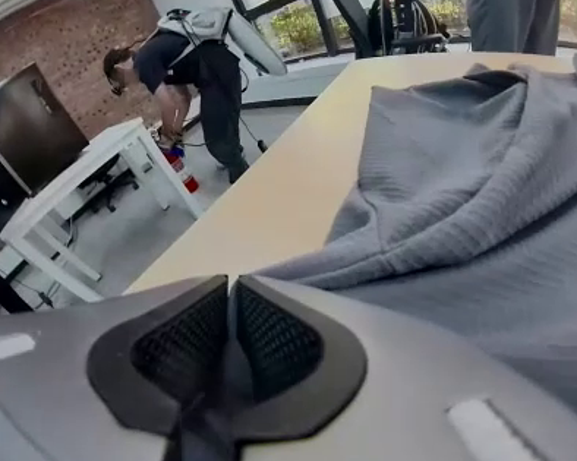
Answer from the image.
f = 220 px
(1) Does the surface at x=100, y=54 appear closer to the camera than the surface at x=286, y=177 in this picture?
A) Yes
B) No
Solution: B)
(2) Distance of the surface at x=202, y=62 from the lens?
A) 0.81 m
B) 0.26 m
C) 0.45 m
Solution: A)
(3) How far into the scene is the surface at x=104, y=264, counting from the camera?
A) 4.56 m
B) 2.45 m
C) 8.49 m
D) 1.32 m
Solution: D)
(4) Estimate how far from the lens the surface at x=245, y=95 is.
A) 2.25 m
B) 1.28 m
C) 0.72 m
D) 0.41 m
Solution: A)
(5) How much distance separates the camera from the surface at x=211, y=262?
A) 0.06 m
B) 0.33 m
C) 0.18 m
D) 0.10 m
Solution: C)
